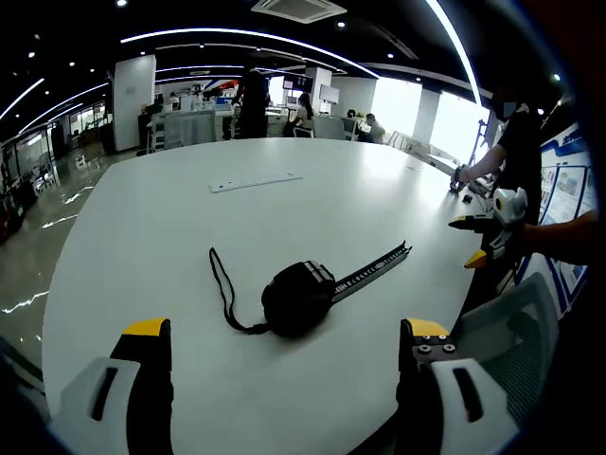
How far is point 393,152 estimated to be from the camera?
151.2cm

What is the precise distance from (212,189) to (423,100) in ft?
19.134

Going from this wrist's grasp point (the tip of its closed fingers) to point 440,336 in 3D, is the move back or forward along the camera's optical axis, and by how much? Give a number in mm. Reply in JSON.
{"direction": "back", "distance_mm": 41}

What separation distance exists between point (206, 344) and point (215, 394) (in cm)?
6.5

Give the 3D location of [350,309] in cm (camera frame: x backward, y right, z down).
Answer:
(-26.4, 8.1, 11.3)

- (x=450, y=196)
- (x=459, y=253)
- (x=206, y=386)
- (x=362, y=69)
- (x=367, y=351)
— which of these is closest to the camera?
(x=206, y=386)

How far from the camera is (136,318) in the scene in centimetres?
19.1

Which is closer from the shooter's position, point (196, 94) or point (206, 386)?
point (206, 386)

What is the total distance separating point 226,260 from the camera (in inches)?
12.22

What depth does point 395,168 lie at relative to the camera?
999 mm

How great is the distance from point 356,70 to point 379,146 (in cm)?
555.5

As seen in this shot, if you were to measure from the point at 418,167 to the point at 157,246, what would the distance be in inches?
62.89

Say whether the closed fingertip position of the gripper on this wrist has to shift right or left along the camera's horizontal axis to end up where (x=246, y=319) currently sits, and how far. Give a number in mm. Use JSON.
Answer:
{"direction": "left", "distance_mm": 65}

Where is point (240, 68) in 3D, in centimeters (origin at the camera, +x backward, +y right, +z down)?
(-468.0, -171.8, -521.6)

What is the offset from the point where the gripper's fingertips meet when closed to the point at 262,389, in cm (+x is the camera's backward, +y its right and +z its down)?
(-4.8, -3.8, 11.2)

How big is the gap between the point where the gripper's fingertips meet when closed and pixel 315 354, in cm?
12.9

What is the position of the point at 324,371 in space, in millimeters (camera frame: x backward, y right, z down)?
(-188, 35, 162)

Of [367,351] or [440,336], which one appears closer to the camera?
[440,336]

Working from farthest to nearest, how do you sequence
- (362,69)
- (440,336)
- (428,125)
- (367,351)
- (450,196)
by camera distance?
(362,69)
(428,125)
(450,196)
(367,351)
(440,336)

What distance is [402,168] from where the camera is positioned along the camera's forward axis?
3.425 ft

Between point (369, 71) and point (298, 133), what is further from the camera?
point (369, 71)

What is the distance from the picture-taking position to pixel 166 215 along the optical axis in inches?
15.03

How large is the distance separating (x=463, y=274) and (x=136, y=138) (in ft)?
18.929

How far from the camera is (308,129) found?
2.814 m

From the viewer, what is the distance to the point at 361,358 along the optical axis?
202 mm

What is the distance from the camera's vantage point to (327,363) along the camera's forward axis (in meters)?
0.197

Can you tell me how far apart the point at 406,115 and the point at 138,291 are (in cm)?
612.1
